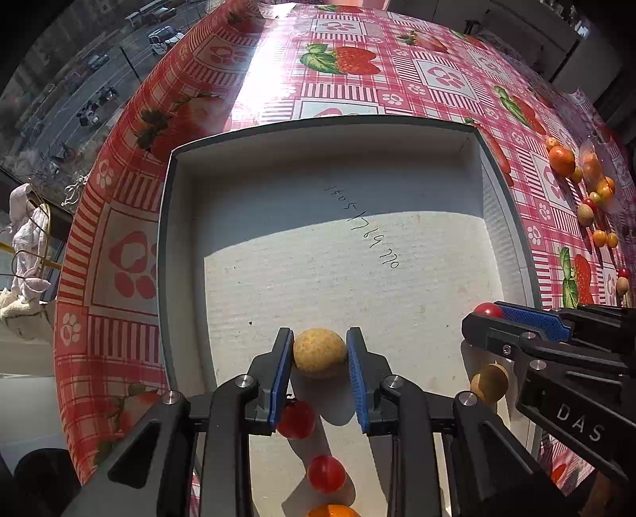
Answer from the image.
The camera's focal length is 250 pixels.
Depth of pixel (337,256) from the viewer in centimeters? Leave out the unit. 13.9
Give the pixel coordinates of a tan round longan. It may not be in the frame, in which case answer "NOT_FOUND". (320,352)
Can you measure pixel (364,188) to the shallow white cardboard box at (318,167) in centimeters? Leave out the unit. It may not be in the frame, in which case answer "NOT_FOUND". 3.3
